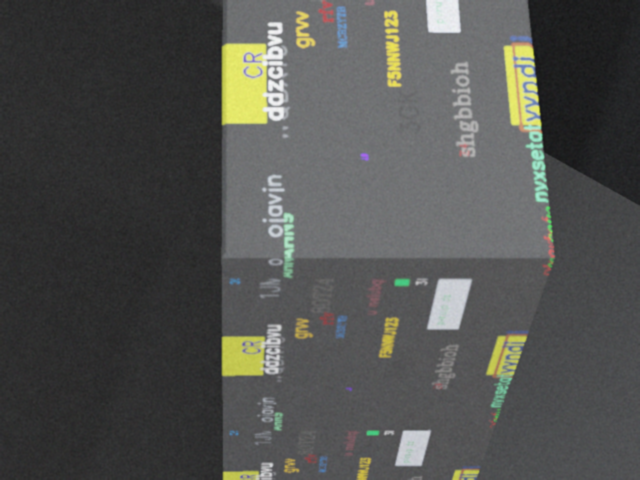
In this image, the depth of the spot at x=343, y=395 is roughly thirty-six centimetres.
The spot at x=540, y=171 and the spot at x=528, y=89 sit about two centimetres from each other.
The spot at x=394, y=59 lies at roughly thirty-three centimetres from the camera.
